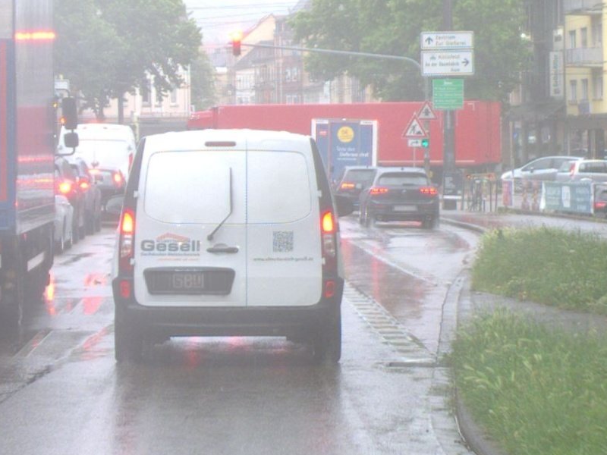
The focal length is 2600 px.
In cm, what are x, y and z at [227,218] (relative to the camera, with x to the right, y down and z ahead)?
(-56, -6, 1916)

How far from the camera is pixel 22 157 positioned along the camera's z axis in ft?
72.8

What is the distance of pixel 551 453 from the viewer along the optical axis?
1238cm

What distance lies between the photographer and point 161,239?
63.1 ft

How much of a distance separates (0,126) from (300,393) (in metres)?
4.43

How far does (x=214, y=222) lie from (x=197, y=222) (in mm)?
129

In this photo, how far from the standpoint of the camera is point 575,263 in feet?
94.6

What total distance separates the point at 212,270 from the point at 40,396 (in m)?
3.62

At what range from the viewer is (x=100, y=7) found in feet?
72.8

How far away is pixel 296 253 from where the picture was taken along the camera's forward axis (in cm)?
1924

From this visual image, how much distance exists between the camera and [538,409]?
45.8 feet

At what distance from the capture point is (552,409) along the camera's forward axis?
13288mm

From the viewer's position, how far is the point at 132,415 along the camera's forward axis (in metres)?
22.2

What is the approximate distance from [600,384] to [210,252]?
6.23 meters

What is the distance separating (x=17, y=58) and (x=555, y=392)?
902 cm

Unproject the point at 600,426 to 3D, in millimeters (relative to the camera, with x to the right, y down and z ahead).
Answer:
(1401, 936, 12317)

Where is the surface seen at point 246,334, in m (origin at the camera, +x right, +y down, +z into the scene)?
(-0.42, 0.79, 19.37)

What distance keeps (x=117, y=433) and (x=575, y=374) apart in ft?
28.0
